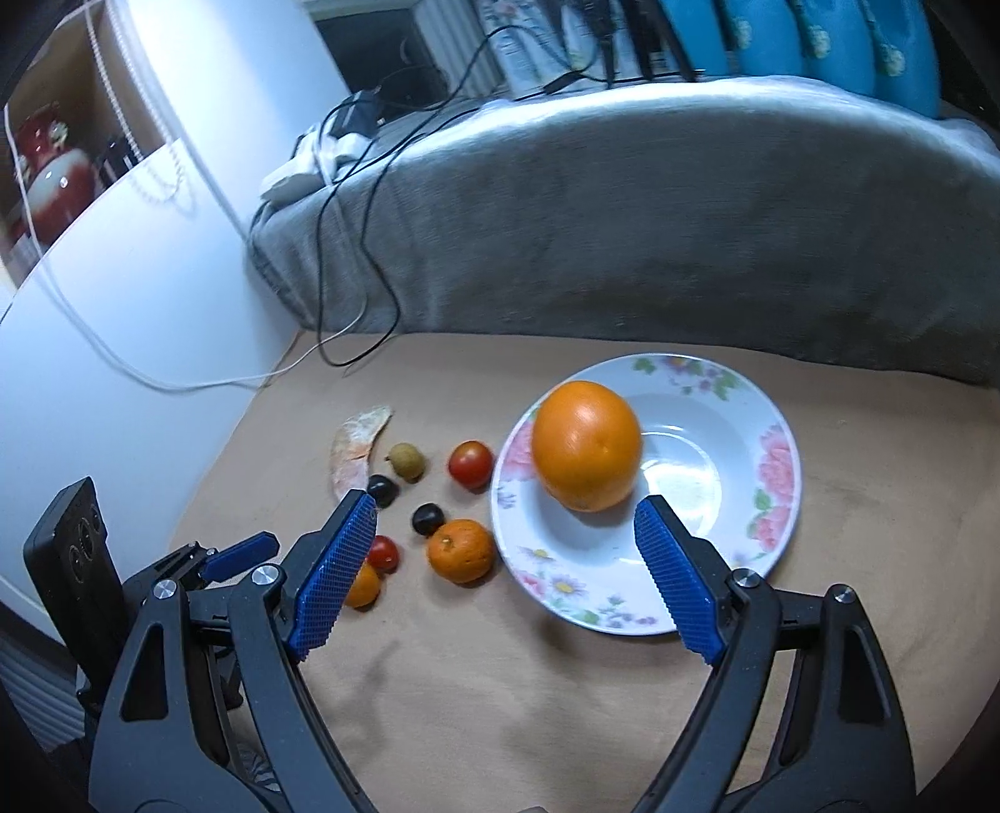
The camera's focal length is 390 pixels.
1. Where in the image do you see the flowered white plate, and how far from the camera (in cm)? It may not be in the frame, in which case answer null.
(737, 438), 19.8 cm
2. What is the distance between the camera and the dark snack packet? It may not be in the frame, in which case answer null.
null
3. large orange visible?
yes
